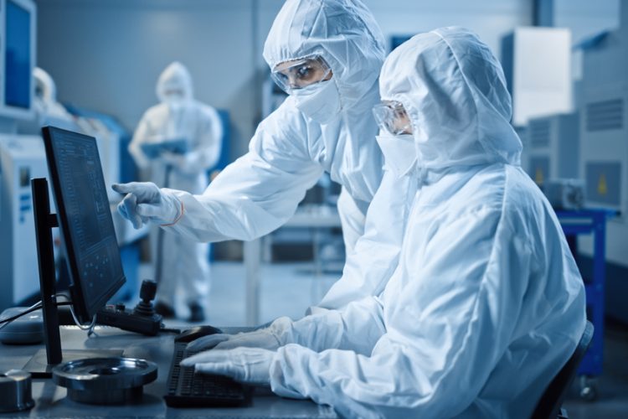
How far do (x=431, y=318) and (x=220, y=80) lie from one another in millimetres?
5650

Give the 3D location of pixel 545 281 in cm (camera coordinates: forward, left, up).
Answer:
(98, -34, -11)

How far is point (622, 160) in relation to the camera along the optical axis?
11.4 ft

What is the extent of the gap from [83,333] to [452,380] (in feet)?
2.59

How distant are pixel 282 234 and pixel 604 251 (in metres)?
3.69

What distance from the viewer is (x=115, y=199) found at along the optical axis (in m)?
3.82

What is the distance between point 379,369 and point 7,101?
2289mm

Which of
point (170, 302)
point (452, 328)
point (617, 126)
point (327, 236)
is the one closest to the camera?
point (452, 328)

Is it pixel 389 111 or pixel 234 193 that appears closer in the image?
pixel 389 111

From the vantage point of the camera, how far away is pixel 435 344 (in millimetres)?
923

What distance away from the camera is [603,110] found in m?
3.64

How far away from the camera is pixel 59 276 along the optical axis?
3.17 m

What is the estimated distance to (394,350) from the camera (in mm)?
958

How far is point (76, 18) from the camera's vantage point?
6145 mm

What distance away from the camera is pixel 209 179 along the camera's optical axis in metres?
6.08

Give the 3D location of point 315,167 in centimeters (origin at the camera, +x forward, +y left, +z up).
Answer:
(183, 0, 12)

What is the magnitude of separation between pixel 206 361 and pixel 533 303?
0.49 metres

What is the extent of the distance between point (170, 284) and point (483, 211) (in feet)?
11.3

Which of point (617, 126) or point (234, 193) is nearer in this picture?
point (234, 193)

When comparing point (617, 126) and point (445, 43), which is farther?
point (617, 126)

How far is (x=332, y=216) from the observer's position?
3.41 metres

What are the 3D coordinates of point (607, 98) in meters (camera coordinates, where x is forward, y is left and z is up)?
(3.59, -1.59, 0.60)

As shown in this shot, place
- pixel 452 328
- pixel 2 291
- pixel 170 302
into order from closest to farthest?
pixel 452 328 → pixel 2 291 → pixel 170 302
